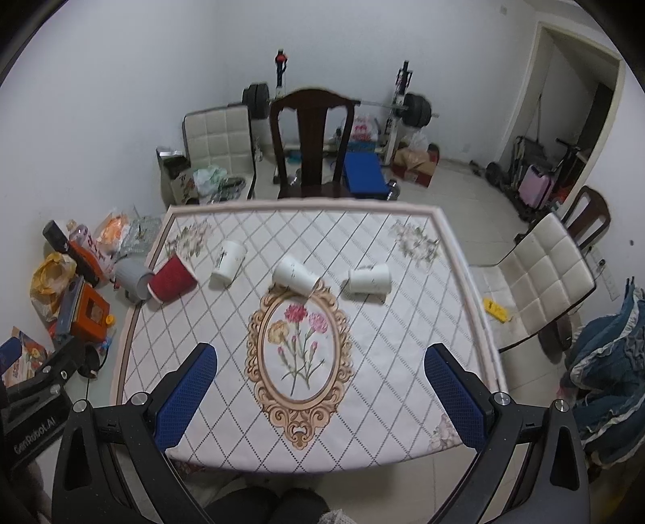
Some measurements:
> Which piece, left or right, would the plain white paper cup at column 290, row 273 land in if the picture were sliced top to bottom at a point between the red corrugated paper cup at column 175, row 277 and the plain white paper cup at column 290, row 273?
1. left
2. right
2.
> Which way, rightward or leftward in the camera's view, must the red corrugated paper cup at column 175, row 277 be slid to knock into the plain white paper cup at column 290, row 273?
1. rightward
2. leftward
1.
